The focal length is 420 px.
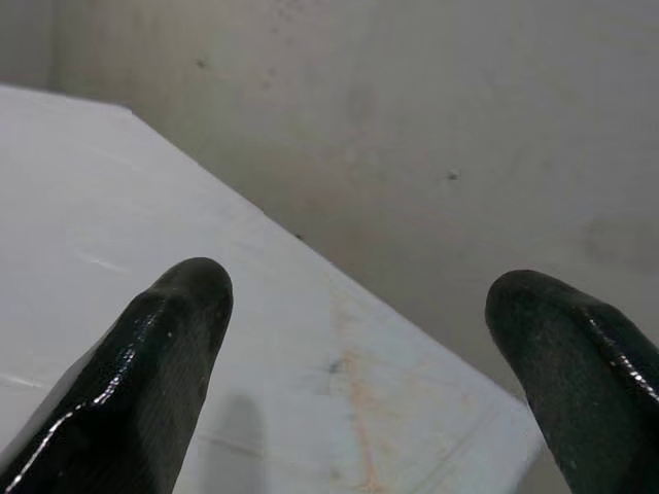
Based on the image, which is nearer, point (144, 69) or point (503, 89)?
point (503, 89)

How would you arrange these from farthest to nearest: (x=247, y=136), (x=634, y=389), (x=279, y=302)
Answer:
(x=247, y=136), (x=279, y=302), (x=634, y=389)

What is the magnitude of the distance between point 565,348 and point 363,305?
1.071 feet

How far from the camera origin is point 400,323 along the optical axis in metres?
0.389

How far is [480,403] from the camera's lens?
31.5 cm

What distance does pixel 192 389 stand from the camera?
7.7cm

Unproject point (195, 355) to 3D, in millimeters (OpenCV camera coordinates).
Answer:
(-26, 20, 78)

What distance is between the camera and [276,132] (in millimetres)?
777

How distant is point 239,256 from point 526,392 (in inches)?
13.34

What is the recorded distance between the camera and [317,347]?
30.8 cm

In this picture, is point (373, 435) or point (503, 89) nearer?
point (373, 435)

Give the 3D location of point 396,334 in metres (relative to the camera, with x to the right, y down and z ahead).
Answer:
(0.056, 0.078, 0.367)

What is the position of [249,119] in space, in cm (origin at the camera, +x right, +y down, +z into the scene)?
(-16.0, -24.2, 79.3)

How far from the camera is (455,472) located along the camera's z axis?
0.794 ft

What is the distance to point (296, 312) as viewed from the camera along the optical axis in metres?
0.343

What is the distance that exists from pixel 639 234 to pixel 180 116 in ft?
2.653

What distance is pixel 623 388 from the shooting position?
62 mm

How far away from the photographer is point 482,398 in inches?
12.73

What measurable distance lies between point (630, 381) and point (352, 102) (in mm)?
612

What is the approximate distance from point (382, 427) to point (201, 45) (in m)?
0.814

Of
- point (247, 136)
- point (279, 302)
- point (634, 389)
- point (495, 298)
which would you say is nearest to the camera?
point (634, 389)

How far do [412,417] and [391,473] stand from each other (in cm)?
5.4
